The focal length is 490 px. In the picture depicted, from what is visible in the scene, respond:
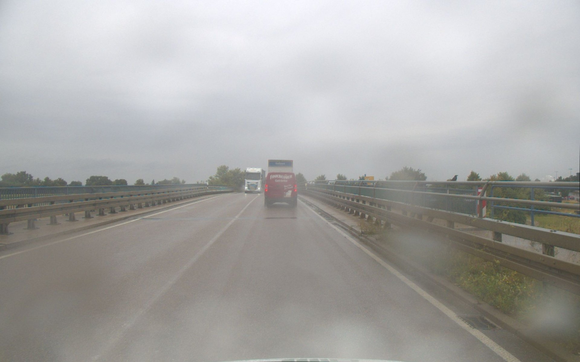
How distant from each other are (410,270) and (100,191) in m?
16.0

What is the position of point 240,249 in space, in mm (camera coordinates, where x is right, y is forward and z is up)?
(-1171, 10555, -1473)

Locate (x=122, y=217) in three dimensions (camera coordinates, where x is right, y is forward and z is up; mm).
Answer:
(-6458, 18313, -1404)

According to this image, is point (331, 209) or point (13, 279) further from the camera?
point (331, 209)

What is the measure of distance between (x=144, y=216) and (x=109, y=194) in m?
1.55

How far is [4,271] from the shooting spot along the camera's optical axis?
7842 millimetres

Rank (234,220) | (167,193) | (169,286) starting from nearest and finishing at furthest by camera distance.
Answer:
(169,286), (234,220), (167,193)

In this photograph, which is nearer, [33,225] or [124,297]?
[124,297]

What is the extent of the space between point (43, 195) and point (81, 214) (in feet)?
8.96

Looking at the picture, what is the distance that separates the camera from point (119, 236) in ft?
41.8

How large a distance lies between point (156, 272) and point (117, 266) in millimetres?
998

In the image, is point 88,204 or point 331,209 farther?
point 331,209

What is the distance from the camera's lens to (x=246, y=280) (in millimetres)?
7285

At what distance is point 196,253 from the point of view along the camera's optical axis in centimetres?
994

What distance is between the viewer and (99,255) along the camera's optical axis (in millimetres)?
9600

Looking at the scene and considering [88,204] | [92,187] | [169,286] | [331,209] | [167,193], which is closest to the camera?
[169,286]

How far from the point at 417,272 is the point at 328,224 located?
8463 mm

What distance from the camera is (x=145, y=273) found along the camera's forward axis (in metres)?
7.87

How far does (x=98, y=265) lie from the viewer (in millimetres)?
8632

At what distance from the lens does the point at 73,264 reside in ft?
28.1

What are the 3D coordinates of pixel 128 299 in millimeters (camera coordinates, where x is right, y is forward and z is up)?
(-2121, 6210, -1474)

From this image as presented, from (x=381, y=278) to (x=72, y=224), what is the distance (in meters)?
10.8

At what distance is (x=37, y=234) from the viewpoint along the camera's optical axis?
1197cm
